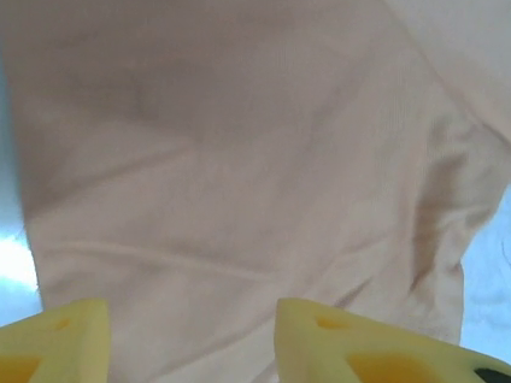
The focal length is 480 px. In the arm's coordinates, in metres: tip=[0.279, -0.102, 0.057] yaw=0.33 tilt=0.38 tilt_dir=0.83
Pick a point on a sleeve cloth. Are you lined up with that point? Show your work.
Sleeve cloth: pixel (230, 121)
Going straight down, the gripper lands at: (141, 234)
Offset right in the image ≈ 0.026 m
Offset up in the image ≈ 0.030 m
Image right, in the arm's axes = (cos(yaw), sin(yaw)) = (cos(0.33), sin(0.33)) = (0.946, 0.324)
Image up, in the arm's axes = (-sin(yaw), cos(yaw)) = (-0.324, 0.946)
Move = offset right × image right + offset up × image up = 0.026 × (0.946, 0.324) + 0.030 × (-0.324, 0.946) = (0.015, 0.037) m
New position = tip + move = (0.279, -0.102) + (0.015, 0.037) = (0.294, -0.065) m
Length of the move = √(0.015² + 0.037²) = 0.040 m
Lined up (within 0.02 m)? 0.040 ≥ 0.02, so no
